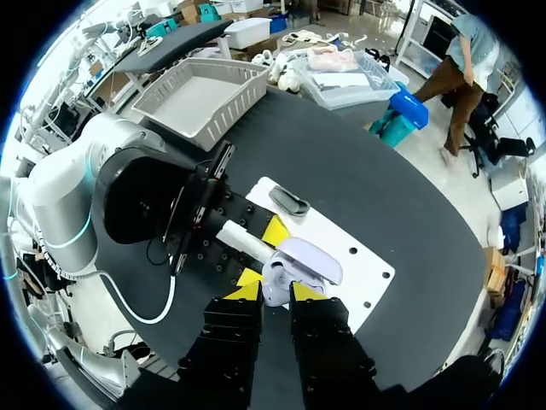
Input: Now find how far pixel (422,283) is from pixel (270,354). (Unit: inches)
Output: approx. 12.9 inches
Input: Say how far pixel (153,146) is from pixel (355,218). (Unit: inches)
Output: approx. 12.7 inches
Input: Say which is nearer to the lens: pixel (153,146) or pixel (355,218).
Output: pixel (153,146)
Input: What is the Euclidean distance between pixel (288,219) and pixel (276,255) in inches?
Output: approx. 7.1 inches
Input: Which one is more distant from the lens: pixel (149,274) or pixel (270,354)?
Output: pixel (149,274)
Input: depth of pixel (288,219)
(Unit: inches)
Output: approx. 11.6 inches
Input: Who is nearer to the camera, pixel (422,283) or pixel (276,255)?
Output: pixel (276,255)
